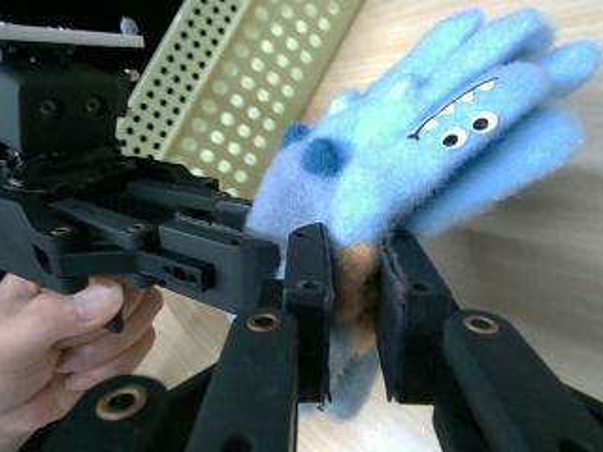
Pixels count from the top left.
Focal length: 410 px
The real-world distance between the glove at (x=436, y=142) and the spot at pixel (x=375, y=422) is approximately 0.13 m.
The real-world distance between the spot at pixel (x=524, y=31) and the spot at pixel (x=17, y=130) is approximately 0.17 m.
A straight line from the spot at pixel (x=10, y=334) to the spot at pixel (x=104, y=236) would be 0.06 m long.
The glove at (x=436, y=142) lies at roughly 0.08 m from the camera.
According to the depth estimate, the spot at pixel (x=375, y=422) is 0.17 m from the camera.
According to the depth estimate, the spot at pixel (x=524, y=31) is 0.08 m from the camera.
